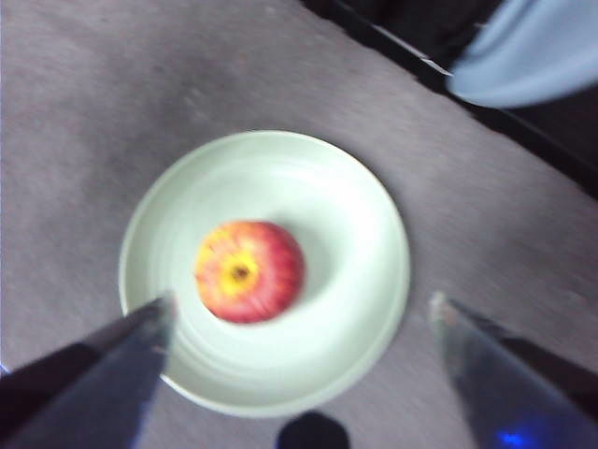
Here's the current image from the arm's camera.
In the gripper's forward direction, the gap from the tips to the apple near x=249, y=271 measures 10.5 centimetres.
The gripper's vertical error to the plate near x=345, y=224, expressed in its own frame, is 4.2 centimetres down.
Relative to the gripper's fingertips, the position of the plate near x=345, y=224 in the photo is higher.
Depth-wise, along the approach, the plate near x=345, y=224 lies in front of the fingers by 17.5 centimetres.
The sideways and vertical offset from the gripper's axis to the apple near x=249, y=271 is 3.3 centimetres left and 4.4 centimetres down.
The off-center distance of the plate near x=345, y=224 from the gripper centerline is 2.9 centimetres right.
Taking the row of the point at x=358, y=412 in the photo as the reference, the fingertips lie above it.
